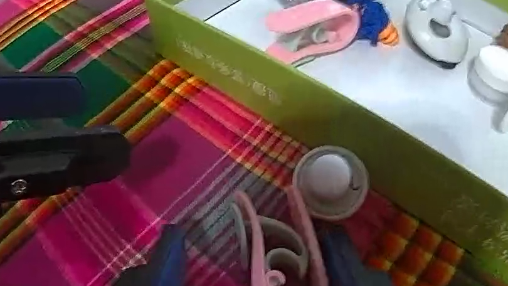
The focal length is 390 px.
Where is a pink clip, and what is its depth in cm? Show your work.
Location: (319, 27)
Edges: (304, 3), (319, 55)
Apparent size = √((319 − 304)² + (55 − 3)²) = 54 px
True size ≈ 2.5 cm
Distance = focal length × true size ÷ apparent size = 390 × 2.5 ÷ 54 = 18.1 cm
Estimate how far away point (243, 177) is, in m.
0.14
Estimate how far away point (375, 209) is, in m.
0.13
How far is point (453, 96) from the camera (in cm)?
16.5
